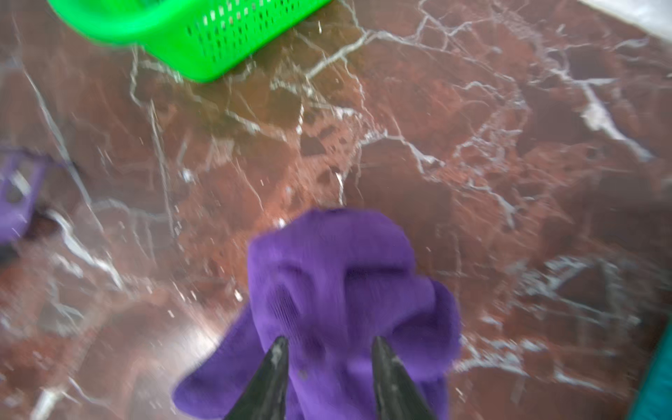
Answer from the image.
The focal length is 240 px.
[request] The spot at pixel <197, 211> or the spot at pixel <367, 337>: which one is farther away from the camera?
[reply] The spot at pixel <197, 211>.
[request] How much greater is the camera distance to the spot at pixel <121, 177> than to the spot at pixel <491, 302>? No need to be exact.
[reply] About 4 cm.
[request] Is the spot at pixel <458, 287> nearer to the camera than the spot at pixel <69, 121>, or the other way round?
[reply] The spot at pixel <458, 287>.
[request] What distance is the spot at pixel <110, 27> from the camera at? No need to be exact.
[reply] About 15 cm.
